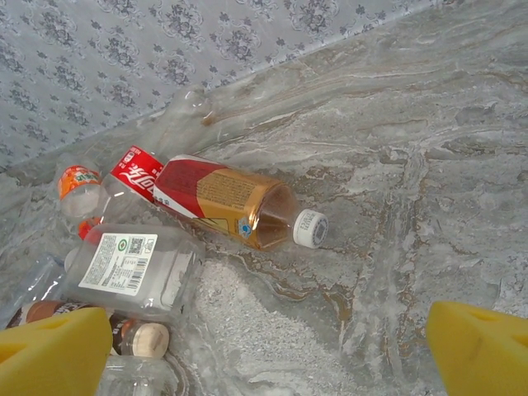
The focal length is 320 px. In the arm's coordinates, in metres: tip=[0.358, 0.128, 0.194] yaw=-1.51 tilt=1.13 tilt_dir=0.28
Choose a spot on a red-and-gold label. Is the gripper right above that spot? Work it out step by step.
Red-and-gold label: at (232, 202)
Spot straight below the gripper: (376, 386)
Error right in the picture ~ -0.080 m
Error up in the picture ~ 0.137 m
Picture right, in the arm's axes = (cos(yaw), sin(yaw)) = (cos(-1.51), sin(-1.51)) = (0.061, -0.998)
Picture up, in the arm's axes = (-sin(yaw), cos(yaw)) = (0.998, 0.061)
Move = error right * picture right + error up * picture up = -0.080 * (0.061, -0.998) + 0.137 * (0.998, 0.061) = (0.132, 0.088) m
New position = tip + move = (0.358, 0.128) + (0.132, 0.088) = (0.490, 0.216) m
Distance to move = sqrt(0.132**2 + 0.088**2) = 0.159 m
Lined up (within 0.02 m)? 0.159 >= 0.02, so no
